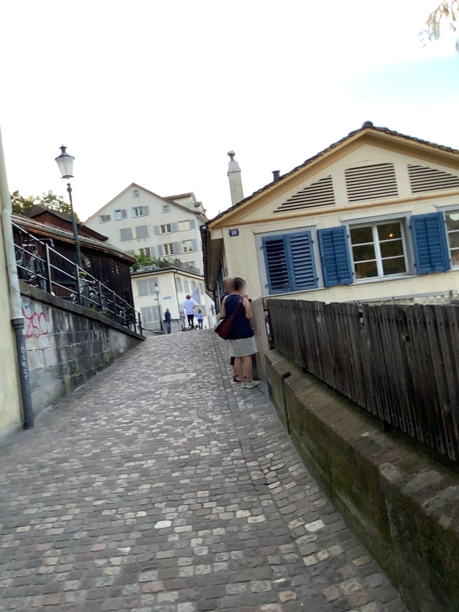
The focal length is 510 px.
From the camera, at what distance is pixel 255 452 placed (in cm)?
438

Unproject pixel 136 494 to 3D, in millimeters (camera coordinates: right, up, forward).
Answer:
(-675, -1433, 3715)

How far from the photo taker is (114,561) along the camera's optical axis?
280 centimetres

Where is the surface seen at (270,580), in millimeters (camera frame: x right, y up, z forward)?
(205, -1381, 2486)

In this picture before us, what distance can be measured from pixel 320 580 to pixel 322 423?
0.90m

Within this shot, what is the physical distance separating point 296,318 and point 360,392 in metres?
1.38

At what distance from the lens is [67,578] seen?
2682mm

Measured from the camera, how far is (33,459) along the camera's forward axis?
190 inches

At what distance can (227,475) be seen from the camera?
391cm

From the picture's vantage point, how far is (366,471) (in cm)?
245

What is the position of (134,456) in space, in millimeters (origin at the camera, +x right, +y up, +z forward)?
(-858, -1427, 4598)

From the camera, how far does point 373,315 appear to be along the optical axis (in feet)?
8.00

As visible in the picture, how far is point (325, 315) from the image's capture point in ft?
10.8

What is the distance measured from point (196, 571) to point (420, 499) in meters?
1.33

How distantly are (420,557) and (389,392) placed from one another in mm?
734

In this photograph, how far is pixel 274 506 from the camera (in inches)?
128
